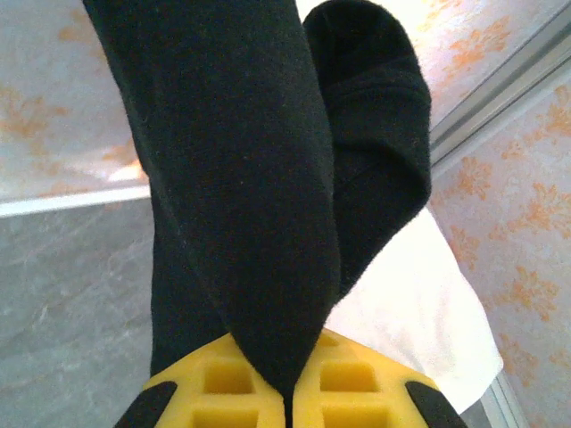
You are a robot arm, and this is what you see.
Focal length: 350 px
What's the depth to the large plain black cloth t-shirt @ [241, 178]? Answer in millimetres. 61 mm.
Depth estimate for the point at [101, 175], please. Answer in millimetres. 309 mm.
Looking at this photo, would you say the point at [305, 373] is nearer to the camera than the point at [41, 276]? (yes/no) Yes.
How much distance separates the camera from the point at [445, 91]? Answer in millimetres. 358 mm.
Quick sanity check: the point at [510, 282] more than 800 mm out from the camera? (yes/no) No.
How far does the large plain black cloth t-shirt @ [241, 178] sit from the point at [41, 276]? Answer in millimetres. 296 mm.
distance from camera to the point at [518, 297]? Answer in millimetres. 394 mm.
